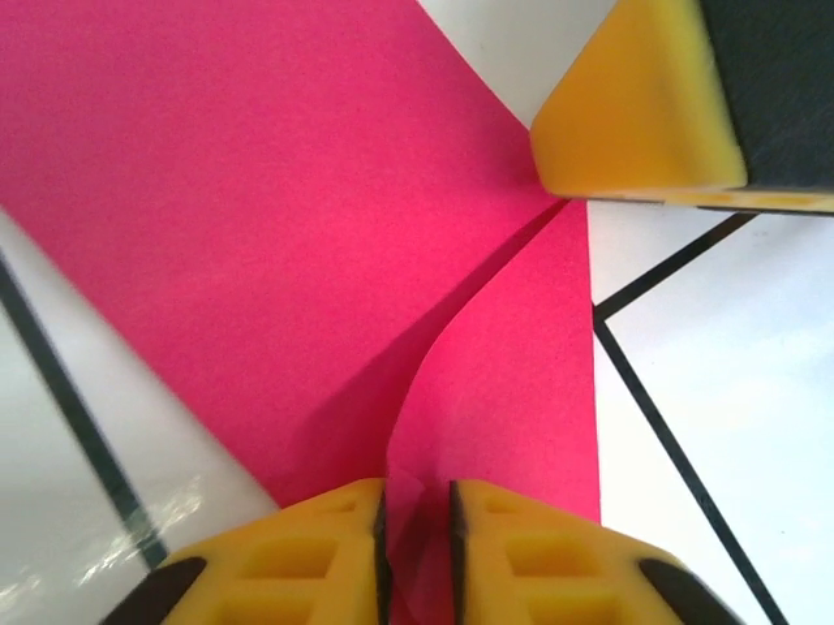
(1) With depth held fixed, what translation aligns the gripper with the creased magenta-red paper sheet @ <279, 188>, in centimetres? Number only. Use signs: + is left and up.
Solution: [+2.9, +4.9]
(2) Distance from the jaw tips to the creased magenta-red paper sheet @ <279, 188> along the approach axis, in centimetres? Number only.
Solution: 3.7
